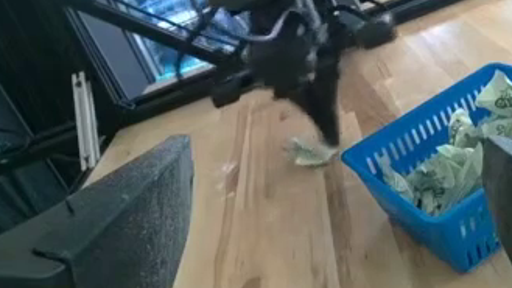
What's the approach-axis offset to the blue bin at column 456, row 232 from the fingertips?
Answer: Roughly 5.7 inches
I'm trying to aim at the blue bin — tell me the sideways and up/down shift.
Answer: Right: 3.1 inches, down: 5.3 inches
